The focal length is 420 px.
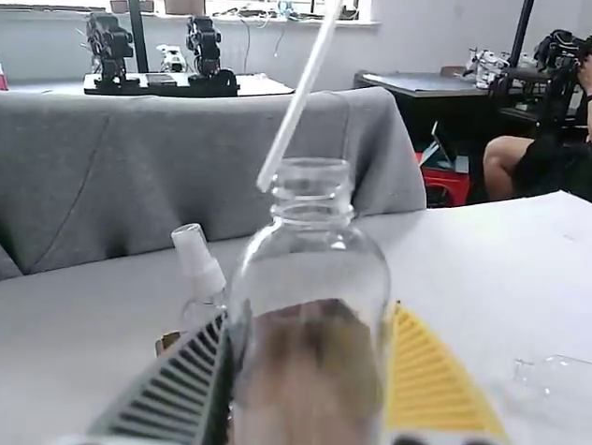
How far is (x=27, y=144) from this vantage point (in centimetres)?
39.0

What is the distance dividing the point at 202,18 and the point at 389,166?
72.6cm

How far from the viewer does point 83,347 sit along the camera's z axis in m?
0.372

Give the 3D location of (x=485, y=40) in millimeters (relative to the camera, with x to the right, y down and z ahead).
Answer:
(1056, -1010, 2364)

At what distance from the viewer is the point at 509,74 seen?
61.32 inches

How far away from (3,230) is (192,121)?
0.734ft

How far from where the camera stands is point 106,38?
36.58 inches

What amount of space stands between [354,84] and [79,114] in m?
1.995

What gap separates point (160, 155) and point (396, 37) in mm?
2092

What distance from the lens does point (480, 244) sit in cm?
53.5

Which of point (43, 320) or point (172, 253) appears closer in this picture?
point (43, 320)

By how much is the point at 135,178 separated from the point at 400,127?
313 mm

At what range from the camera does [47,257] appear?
45.8 cm

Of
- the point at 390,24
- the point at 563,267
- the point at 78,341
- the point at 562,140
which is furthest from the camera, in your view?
the point at 390,24

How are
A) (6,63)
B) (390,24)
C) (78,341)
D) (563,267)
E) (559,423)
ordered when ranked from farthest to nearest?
1. (390,24)
2. (6,63)
3. (563,267)
4. (78,341)
5. (559,423)

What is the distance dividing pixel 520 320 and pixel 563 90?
3.926 ft

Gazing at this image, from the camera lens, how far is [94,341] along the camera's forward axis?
37.9cm

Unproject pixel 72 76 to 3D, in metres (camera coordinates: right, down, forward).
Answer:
(-0.951, -0.621, 1.807)

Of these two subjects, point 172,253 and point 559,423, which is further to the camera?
point 172,253

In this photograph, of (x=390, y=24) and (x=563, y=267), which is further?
(x=390, y=24)

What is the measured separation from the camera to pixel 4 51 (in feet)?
5.511

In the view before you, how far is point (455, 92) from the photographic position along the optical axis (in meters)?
1.732

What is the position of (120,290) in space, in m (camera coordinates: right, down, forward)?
(-0.185, 0.072, 0.446)
